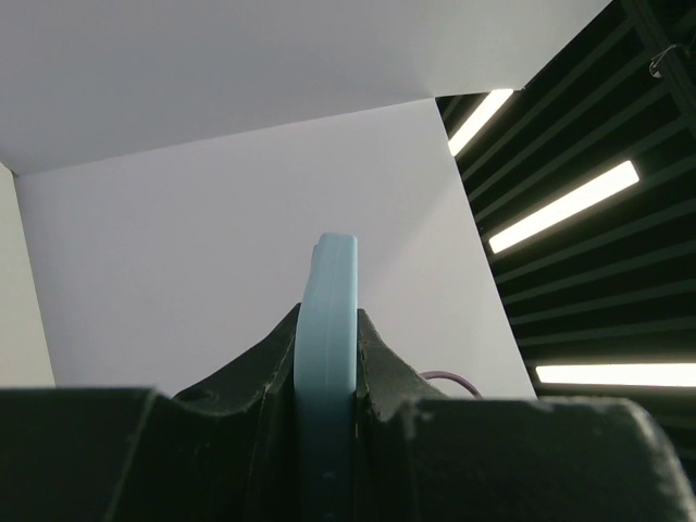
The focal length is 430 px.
<question>Give me the range from the camera to pixel (550, 247). Use m. Number only.</question>
<answer>2.396</answer>
<question>Give me the range from the camera to pixel (685, 336). Use m. Number only.</question>
<answer>1.818</answer>
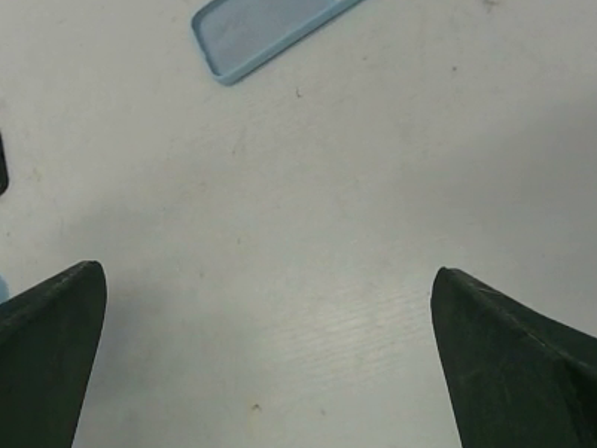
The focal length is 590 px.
<question>Give me the range from the camera to pixel (383, 134). Use m. Number only.</question>
<answer>0.399</answer>
<question>Give me the range from the camera to pixel (170, 316). Use m. Number only.</question>
<answer>0.431</answer>
